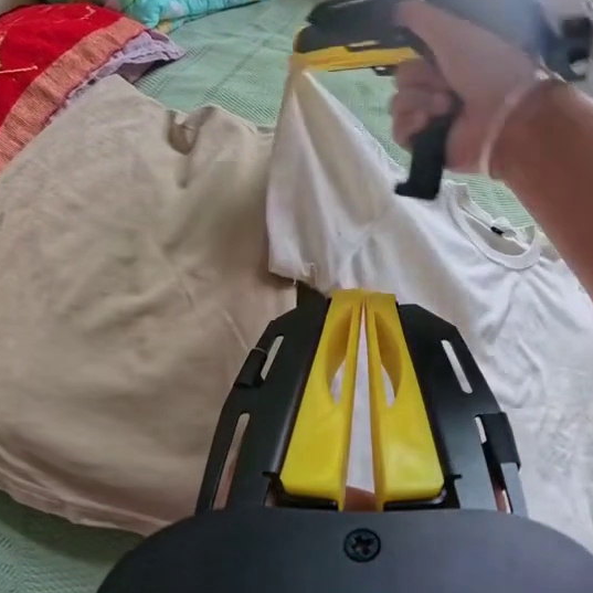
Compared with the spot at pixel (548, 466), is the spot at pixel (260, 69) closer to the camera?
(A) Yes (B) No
(B) No
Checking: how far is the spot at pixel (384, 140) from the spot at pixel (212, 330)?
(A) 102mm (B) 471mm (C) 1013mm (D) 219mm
(B) 471mm
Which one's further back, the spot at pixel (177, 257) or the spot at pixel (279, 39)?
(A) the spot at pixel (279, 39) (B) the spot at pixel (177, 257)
(A) the spot at pixel (279, 39)
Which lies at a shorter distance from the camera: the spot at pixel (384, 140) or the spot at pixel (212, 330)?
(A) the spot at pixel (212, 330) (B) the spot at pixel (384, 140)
(A) the spot at pixel (212, 330)
